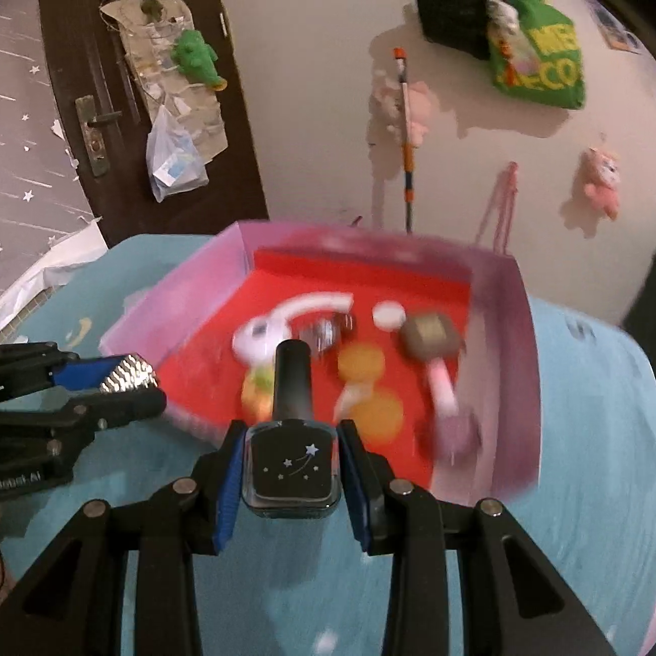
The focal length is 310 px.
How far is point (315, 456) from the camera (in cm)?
10.0
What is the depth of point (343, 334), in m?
0.258
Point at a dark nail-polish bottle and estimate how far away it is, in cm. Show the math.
Position in the image: (293, 454)
Opposite edges: (252, 427), (334, 429)
Apparent size = √((334 − 252)² + (429 − 427)²) = 82 px
True size ≈ 2.9 cm
Distance from the camera = focal length × true size ÷ apparent size = 310 × 2.9 ÷ 82 = 11.0 cm
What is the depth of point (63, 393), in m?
0.290
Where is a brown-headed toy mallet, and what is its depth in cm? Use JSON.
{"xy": [432, 336], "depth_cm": 22.8}
